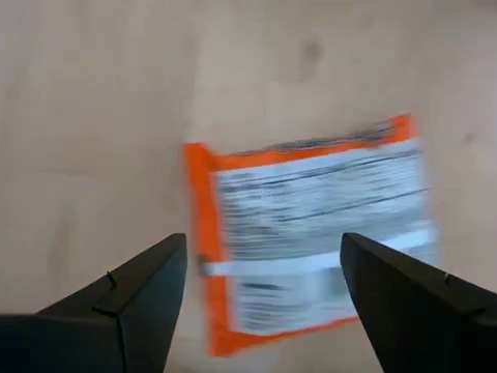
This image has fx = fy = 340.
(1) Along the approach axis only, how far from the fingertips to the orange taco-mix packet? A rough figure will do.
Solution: 66 millimetres
